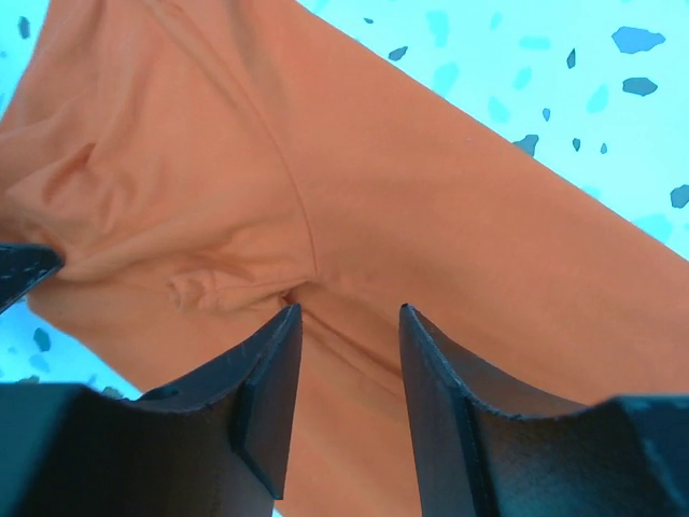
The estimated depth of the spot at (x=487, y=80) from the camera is 201 mm.
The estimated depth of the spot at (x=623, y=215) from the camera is 191 mm.
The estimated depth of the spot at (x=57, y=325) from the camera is 258 mm.
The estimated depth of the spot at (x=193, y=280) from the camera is 229 mm.
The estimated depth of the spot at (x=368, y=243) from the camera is 217 mm.
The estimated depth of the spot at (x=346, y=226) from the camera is 219 mm.
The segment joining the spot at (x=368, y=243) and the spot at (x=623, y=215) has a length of 119 mm.
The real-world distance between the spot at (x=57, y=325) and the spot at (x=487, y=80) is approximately 282 mm.
